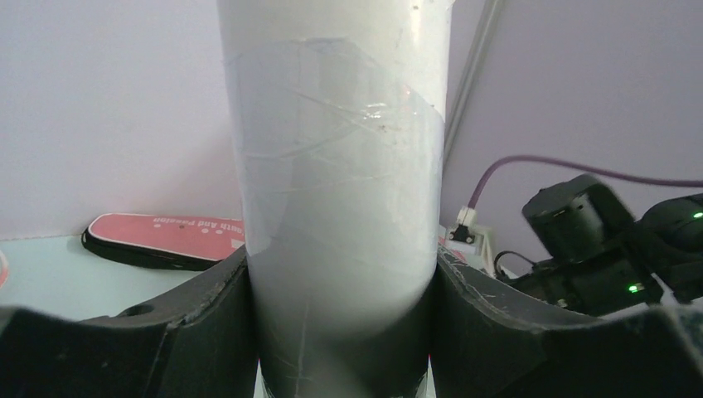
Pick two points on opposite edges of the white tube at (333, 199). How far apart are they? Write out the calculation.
Physical size ≈ 5.0 cm
Edges: (244, 199), (438, 199)
Apparent size = 438 - 244 = 194 px
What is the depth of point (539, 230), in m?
0.31
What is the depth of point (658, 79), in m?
0.65
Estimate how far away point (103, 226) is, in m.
0.57
